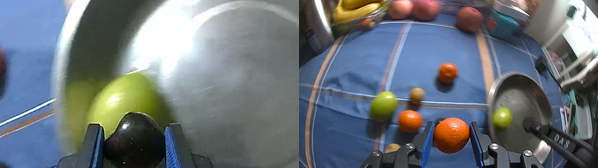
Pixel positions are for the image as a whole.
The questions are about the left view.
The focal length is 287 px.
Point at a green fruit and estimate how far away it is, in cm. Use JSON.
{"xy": [127, 100], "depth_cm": 15.3}
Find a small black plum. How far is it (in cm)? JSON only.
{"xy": [134, 148], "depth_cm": 11.2}
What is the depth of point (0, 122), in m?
0.21
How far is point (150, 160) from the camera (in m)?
0.11
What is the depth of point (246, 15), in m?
0.18
